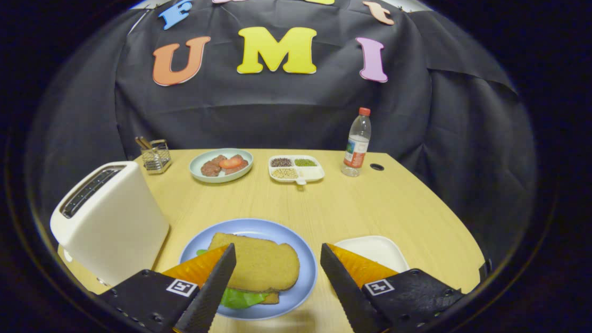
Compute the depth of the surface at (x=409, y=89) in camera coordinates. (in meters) 0.69 m
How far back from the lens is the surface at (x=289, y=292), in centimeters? 17 cm
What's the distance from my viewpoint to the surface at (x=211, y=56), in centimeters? 55 cm
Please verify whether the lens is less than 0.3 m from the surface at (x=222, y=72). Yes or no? No
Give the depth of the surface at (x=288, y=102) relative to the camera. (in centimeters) 73 cm
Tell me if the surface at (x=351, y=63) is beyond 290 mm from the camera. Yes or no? Yes
